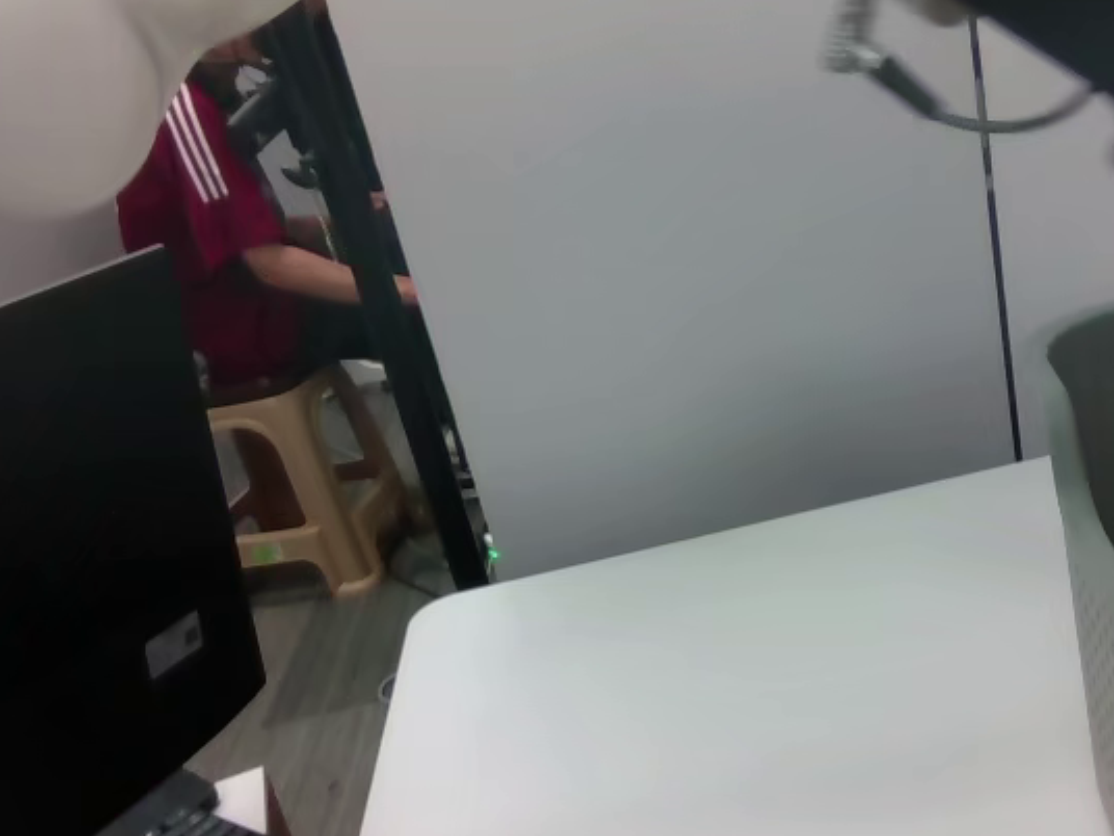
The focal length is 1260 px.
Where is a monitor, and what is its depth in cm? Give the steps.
Location: (121, 658)
Edge pixels: (122, 260), (122, 810)
Apparent span = 810 − 260 = 550 px
Actual span ≈ 36.6 cm
Depth = focal length × actual span / apparent span = 1260 × 36.6 / 550 = 83.8 cm
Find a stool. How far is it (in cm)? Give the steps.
Location: (321, 531)
Edge pixels: (291, 383), (338, 596)
Apparent span = √((338 − 291)² + (596 − 383)²) = 218 px
Actual span ≈ 42.6 cm
Depth = focal length × actual span / apparent span = 1260 × 42.6 / 218 = 246.2 cm
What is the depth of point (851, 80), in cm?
79.0
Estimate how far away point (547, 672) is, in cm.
68.9
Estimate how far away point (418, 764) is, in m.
0.64
